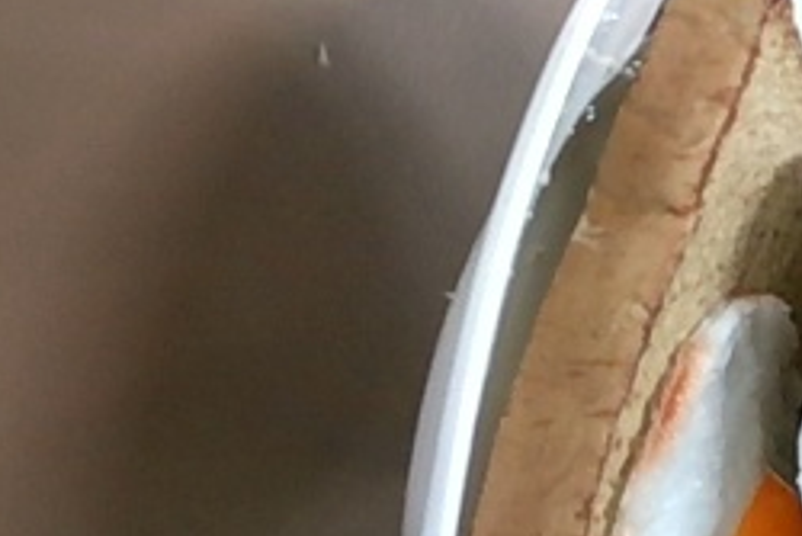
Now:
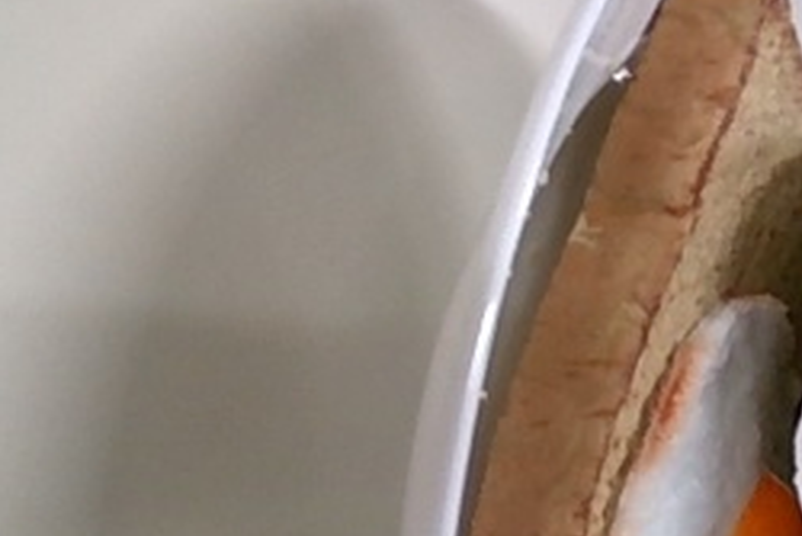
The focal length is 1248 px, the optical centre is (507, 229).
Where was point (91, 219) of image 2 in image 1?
out of view
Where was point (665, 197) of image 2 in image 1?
moved
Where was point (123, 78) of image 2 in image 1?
out of view
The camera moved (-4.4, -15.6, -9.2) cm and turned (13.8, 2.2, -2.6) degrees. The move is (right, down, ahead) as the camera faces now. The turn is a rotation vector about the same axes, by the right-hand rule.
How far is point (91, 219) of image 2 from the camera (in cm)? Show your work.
In image 1: out of view, so can't triangulate
Estimated depth ≈ 17.3 cm
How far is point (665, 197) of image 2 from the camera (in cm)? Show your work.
In image 1: it moved, so can't triangulate
Estimated depth ≈ 17.9 cm
